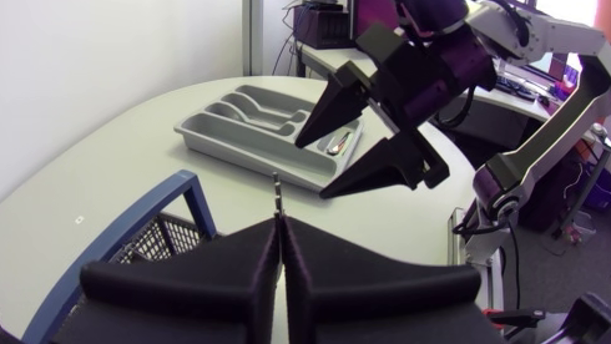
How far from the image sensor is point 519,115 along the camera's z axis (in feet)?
5.610

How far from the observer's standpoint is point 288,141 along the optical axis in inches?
22.08

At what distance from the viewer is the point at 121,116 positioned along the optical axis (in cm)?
68.9

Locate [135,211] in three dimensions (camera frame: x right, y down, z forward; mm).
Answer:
(-117, 30, 170)

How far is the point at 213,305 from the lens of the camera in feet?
0.126

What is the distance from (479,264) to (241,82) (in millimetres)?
861

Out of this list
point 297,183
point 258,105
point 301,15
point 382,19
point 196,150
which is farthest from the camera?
point 301,15

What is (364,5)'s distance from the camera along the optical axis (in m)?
1.061

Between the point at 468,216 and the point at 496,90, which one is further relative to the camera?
the point at 496,90

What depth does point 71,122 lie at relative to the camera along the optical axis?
552 millimetres

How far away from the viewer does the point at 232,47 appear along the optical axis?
3.824 ft

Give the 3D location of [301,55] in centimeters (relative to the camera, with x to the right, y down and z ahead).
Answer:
(-1.6, -61.9, 141.8)

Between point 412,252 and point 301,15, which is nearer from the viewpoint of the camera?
point 412,252

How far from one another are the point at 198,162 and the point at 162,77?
1.586 ft

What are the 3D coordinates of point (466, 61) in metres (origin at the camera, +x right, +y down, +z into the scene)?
(0.142, -0.091, 0.202)

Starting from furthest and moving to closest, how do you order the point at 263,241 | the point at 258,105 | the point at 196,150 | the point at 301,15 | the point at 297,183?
the point at 301,15 > the point at 258,105 > the point at 196,150 > the point at 297,183 > the point at 263,241

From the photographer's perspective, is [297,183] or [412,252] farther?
[297,183]

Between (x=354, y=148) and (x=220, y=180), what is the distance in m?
0.307

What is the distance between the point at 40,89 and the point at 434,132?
1.043 metres

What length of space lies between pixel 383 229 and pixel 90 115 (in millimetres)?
781

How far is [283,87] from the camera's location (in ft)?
2.933

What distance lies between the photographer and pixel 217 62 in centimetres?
110.3

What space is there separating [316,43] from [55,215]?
49.74 inches
